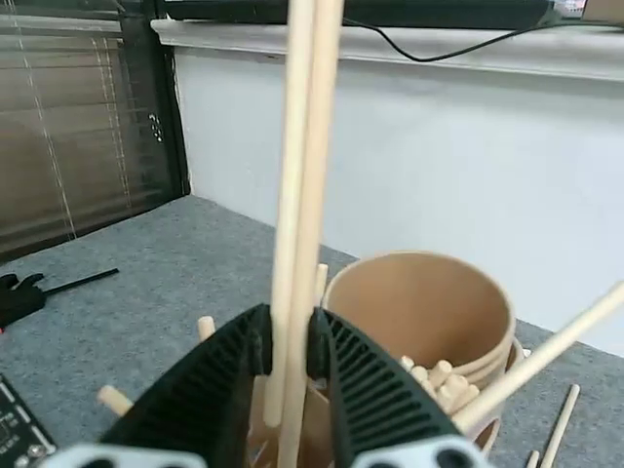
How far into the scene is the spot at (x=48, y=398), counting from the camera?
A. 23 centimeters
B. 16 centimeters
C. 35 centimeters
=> C
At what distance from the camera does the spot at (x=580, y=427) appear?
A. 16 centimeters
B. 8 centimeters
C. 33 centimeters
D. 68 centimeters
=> C
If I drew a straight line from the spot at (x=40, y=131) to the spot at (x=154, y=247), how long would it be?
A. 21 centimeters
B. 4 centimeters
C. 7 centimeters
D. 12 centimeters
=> A
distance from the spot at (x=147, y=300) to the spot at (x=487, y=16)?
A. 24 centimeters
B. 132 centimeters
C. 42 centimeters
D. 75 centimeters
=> C
